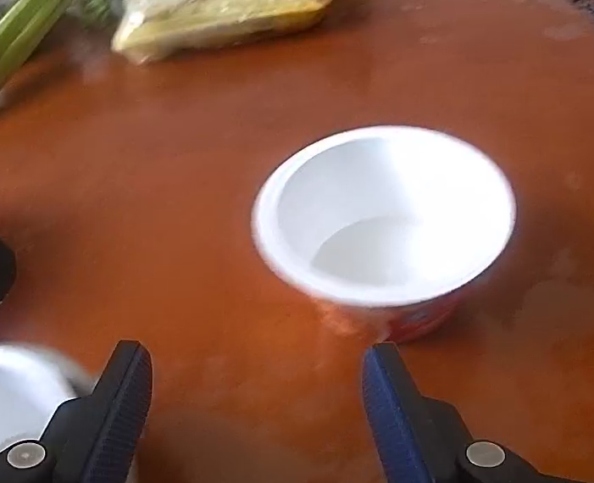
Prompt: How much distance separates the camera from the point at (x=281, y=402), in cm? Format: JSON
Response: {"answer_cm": 22}

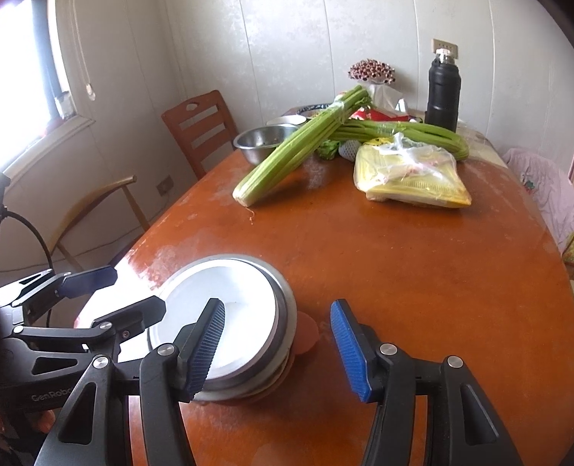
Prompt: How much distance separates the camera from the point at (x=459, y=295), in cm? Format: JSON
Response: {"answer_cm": 23}

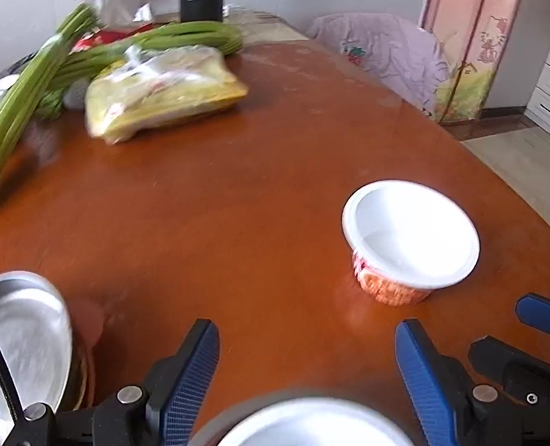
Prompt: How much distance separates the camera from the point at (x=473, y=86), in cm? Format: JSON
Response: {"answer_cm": 187}

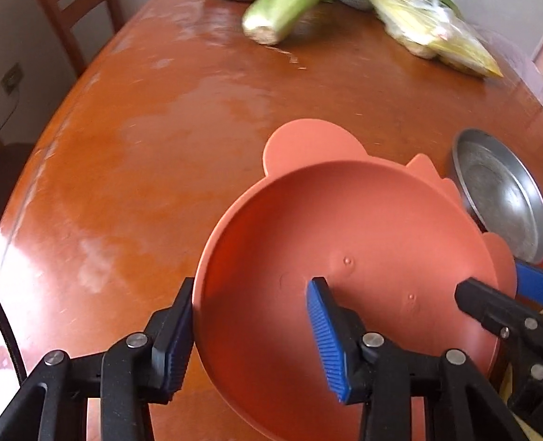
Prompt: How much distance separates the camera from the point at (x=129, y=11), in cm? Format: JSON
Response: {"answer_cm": 81}

